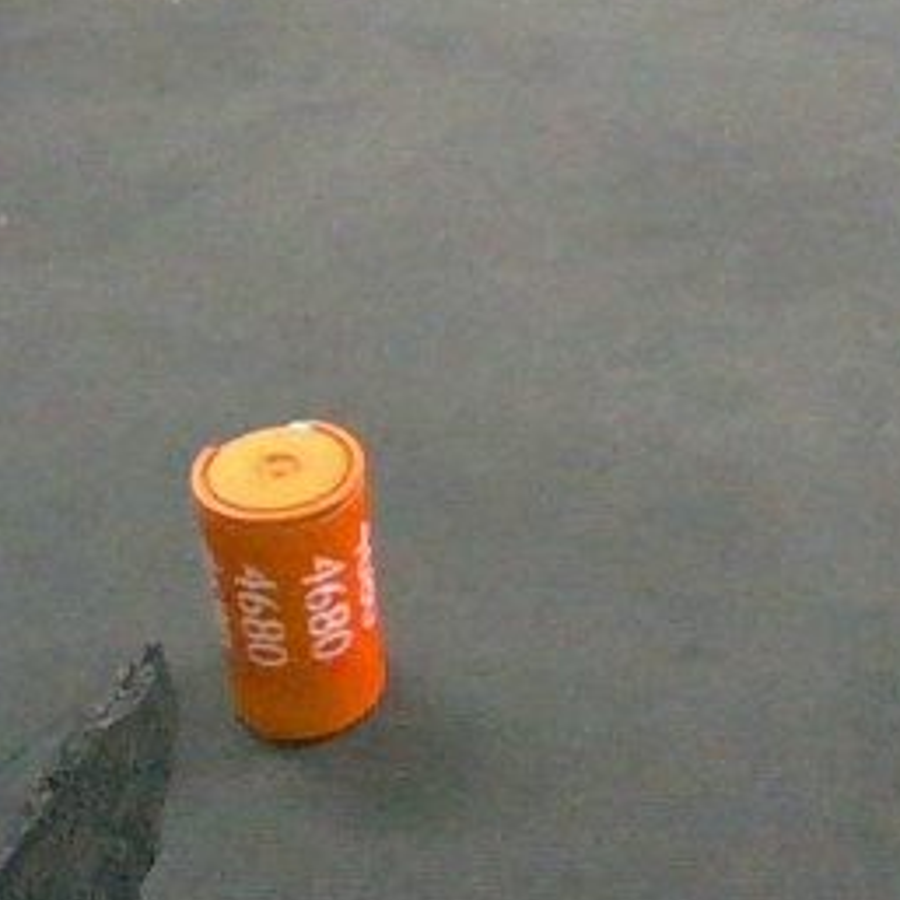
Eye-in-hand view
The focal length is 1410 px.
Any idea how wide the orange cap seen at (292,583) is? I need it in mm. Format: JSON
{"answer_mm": 41}

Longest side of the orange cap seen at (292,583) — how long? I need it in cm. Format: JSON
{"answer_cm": 8.9}

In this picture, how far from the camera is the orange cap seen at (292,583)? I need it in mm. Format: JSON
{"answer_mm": 366}

